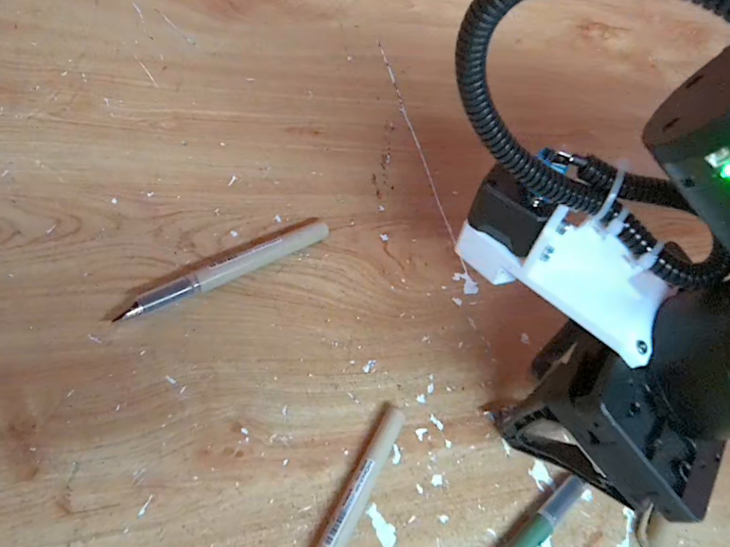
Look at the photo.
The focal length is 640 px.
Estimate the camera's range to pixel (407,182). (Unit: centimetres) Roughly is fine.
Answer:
about 40 centimetres
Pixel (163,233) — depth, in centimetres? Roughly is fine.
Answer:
about 33 centimetres
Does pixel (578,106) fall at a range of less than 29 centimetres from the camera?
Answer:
no
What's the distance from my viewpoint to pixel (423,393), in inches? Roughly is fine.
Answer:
about 14 inches
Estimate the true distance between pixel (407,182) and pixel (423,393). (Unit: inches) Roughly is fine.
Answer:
about 5 inches
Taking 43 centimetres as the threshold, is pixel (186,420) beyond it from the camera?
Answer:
no
